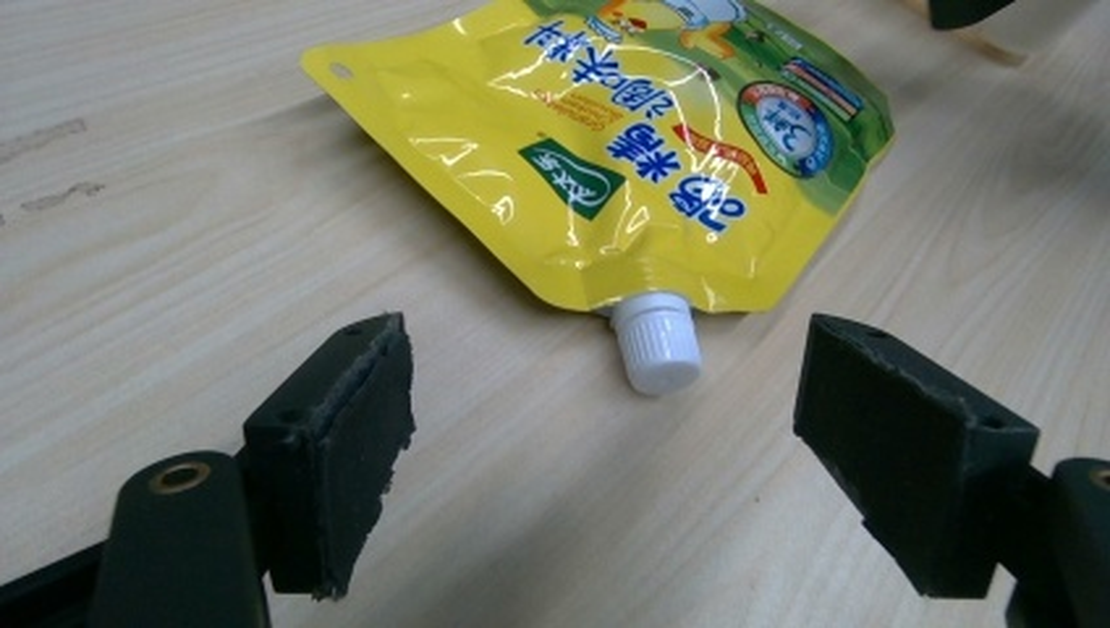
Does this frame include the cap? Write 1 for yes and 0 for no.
1
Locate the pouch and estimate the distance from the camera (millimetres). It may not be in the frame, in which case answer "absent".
(629, 145), 186mm
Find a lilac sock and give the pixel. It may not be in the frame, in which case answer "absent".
absent
